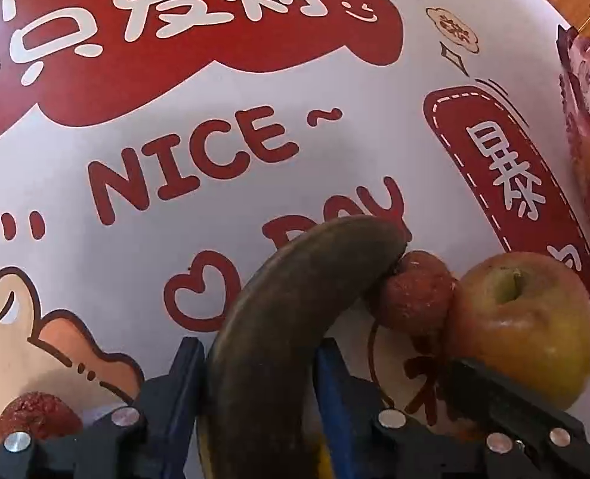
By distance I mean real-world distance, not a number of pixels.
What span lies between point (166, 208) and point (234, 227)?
0.094 ft

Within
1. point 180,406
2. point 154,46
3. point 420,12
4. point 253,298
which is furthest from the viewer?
point 420,12

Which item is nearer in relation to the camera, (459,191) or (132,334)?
(132,334)

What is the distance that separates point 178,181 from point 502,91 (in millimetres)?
246

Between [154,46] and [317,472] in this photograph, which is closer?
[317,472]

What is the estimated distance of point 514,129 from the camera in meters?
0.22

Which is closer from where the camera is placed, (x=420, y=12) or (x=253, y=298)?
(x=253, y=298)

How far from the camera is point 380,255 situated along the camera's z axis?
128 millimetres

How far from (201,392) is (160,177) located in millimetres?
89

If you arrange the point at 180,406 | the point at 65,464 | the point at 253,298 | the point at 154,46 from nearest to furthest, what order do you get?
the point at 65,464, the point at 180,406, the point at 253,298, the point at 154,46

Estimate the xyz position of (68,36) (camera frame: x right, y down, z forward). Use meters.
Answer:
(-0.129, -0.124, 0.162)

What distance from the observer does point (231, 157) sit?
155mm

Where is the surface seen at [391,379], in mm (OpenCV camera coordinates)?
(40, 56, 137)

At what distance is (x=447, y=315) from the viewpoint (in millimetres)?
127

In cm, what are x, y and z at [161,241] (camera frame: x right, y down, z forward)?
(-5.1, 0.0, 13.5)

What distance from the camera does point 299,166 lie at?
16.1 centimetres

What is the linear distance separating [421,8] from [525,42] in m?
0.15

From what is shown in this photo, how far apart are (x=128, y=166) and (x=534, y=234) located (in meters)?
0.22

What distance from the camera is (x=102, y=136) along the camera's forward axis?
5.69 inches

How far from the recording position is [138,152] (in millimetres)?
146

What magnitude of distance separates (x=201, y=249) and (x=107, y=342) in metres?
0.05

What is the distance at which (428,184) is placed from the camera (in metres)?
0.18

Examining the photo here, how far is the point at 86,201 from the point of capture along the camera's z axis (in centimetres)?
13.3
